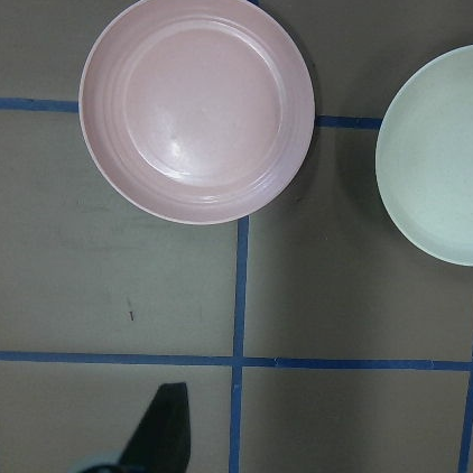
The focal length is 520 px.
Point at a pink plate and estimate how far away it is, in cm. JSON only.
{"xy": [196, 108], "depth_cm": 47.2}
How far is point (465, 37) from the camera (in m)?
0.477
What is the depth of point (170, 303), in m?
0.506
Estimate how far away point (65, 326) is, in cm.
50.4
